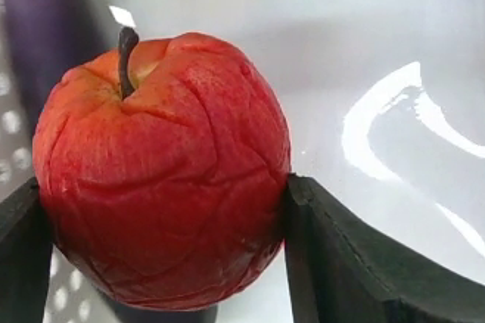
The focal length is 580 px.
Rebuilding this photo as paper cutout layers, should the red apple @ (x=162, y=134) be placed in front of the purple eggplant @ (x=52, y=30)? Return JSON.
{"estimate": "yes"}
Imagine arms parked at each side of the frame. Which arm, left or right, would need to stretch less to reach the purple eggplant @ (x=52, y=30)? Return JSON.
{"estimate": "left"}
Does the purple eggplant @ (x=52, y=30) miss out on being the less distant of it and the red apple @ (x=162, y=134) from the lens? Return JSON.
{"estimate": "yes"}
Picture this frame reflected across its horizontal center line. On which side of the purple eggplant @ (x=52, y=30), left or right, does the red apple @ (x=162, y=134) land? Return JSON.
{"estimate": "right"}
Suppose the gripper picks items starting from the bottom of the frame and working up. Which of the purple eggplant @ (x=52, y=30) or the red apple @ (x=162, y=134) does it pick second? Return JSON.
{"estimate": "the purple eggplant"}
